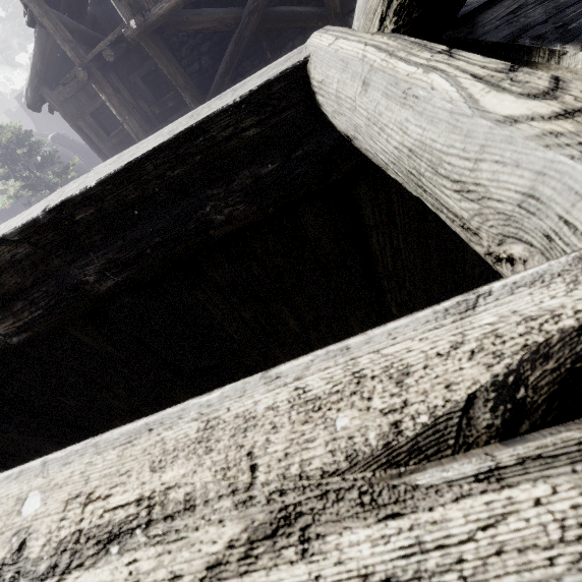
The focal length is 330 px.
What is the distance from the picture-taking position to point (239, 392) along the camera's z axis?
1.97 ft

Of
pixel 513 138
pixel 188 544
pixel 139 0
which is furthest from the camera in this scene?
pixel 139 0

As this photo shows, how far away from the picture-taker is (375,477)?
44 centimetres

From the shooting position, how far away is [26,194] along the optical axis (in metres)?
18.9

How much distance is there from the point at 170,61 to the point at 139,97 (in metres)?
4.64

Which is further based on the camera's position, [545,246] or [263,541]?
[545,246]

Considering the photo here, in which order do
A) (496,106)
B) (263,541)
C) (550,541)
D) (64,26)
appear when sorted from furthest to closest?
(64,26)
(496,106)
(263,541)
(550,541)

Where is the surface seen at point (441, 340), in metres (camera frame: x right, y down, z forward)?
(0.23, 0.08, 0.51)

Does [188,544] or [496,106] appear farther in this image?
[496,106]

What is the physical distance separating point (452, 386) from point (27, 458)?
464 cm

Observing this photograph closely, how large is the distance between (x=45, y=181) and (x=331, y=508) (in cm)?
2456

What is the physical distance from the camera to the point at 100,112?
14.9 m

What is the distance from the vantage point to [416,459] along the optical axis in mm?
450

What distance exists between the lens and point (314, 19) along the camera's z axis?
950 centimetres

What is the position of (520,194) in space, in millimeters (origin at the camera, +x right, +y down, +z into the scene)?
(449, -186, 655)

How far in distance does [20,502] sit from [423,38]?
6.65ft

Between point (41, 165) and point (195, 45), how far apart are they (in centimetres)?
1463

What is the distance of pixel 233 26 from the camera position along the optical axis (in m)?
8.69

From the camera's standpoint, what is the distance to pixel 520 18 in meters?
1.32

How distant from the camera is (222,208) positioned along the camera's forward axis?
7.53 feet

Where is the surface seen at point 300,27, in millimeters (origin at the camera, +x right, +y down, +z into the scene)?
(267, -7487, 9645)

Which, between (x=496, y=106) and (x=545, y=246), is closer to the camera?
(x=545, y=246)

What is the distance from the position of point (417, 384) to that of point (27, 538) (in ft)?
2.48
